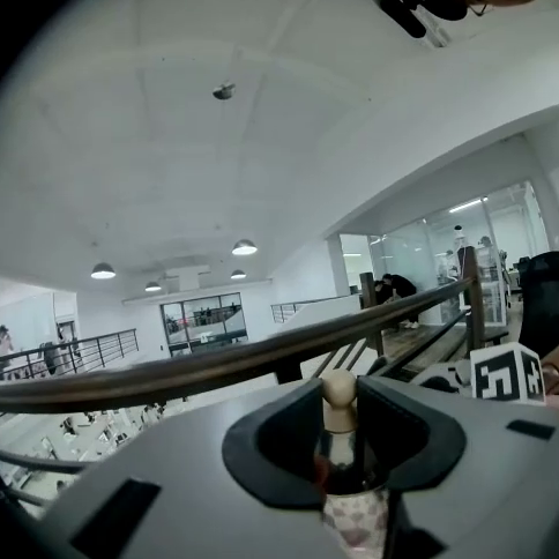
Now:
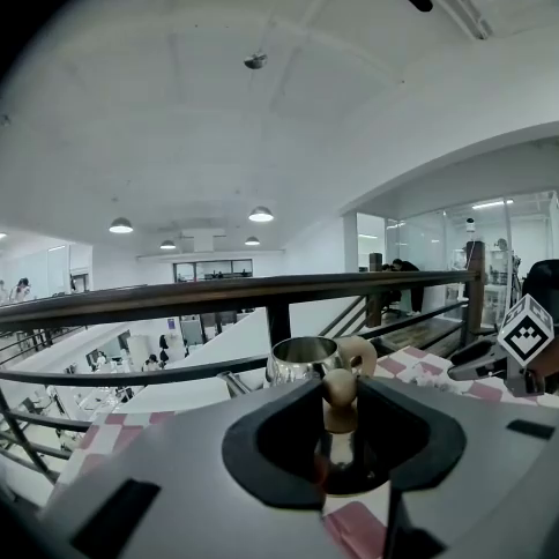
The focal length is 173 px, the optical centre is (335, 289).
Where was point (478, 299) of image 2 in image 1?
[478, 303]
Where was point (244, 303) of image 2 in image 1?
[246, 374]
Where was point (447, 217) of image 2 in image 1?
[428, 224]
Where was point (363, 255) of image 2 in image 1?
[351, 274]
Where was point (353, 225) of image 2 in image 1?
[338, 246]
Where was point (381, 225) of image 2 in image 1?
[365, 242]
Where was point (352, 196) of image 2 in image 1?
[334, 220]
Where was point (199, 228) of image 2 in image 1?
[183, 266]
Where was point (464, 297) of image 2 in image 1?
[466, 305]
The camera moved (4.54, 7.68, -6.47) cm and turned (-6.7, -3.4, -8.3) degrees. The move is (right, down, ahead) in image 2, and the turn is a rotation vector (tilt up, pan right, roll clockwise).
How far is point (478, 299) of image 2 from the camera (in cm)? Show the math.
Match in image 1: (478, 303)
Lens distortion: too large to triangulate
Depth by eye: about 126.2 cm
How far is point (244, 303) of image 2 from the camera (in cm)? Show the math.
Match in image 1: (246, 374)
Lens distortion: too large to triangulate
Depth by eye: about 40.7 cm
